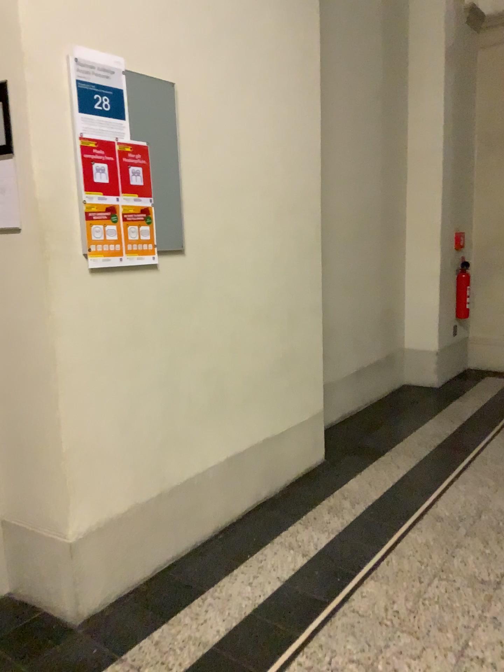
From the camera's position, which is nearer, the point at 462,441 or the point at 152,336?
the point at 152,336

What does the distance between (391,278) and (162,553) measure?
2.96 m

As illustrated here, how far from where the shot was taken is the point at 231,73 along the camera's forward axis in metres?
2.33

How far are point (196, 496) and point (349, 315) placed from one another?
6.49ft

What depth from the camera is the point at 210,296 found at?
2332mm

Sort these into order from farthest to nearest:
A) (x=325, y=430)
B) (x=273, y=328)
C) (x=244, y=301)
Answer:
(x=325, y=430) → (x=273, y=328) → (x=244, y=301)

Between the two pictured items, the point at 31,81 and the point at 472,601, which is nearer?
the point at 31,81

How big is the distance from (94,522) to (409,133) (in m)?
3.68

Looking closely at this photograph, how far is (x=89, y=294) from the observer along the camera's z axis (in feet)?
6.02

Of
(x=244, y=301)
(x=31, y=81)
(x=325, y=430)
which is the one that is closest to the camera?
(x=31, y=81)

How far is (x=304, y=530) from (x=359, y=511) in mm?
307

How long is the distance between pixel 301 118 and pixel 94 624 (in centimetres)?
239

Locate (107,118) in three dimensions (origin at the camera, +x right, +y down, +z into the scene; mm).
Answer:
(-470, -690, 1819)

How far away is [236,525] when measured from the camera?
248cm

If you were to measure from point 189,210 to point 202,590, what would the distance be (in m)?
1.43

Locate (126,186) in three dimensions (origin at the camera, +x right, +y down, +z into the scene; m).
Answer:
(-0.43, -0.49, 1.90)

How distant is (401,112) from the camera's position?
14.1 ft

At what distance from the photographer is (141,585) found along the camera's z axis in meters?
2.08

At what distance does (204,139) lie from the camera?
223 cm

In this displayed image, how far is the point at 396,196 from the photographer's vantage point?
4.39 meters

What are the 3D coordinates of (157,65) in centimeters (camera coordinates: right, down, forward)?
(-33, -94, 199)

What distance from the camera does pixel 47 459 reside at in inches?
72.4

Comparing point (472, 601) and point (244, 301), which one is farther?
point (244, 301)
